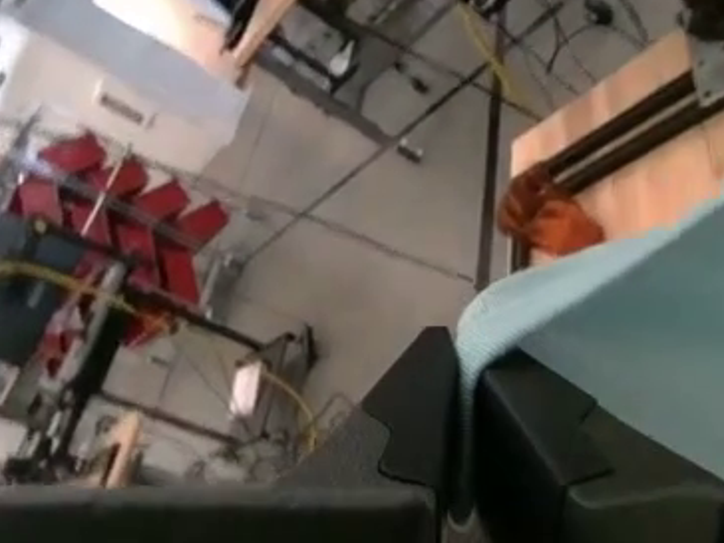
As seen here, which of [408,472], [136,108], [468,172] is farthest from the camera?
[136,108]

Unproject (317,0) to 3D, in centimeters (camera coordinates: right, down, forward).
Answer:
(-21.1, -129.1, 303.3)

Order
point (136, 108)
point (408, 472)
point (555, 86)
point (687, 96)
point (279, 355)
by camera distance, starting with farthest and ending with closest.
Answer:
point (136, 108) > point (279, 355) > point (555, 86) > point (687, 96) > point (408, 472)

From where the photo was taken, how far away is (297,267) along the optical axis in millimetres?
3939

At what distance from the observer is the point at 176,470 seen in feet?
9.454

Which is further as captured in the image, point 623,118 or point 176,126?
point 176,126

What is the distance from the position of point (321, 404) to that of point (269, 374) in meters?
0.428

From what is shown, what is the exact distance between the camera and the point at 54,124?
13.741 ft

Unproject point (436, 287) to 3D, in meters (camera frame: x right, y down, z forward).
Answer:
(0.303, 0.062, 2.582)

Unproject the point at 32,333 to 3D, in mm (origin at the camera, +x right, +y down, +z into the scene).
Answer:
(-1287, 239, 2602)

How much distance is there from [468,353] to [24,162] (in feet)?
14.512

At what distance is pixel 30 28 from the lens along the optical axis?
4.092 meters

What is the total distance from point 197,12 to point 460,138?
74.00 inches

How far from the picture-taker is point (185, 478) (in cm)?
283.8

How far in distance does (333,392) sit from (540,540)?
2.880m

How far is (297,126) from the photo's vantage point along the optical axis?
499.6 centimetres

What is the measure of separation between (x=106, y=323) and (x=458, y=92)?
2.000 metres

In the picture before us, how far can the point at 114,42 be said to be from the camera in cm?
426.4

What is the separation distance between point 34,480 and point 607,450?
9.636 feet

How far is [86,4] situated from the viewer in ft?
13.728

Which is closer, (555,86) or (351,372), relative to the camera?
(555,86)

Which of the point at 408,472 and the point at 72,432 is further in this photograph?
the point at 72,432

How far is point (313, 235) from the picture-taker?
400.2cm
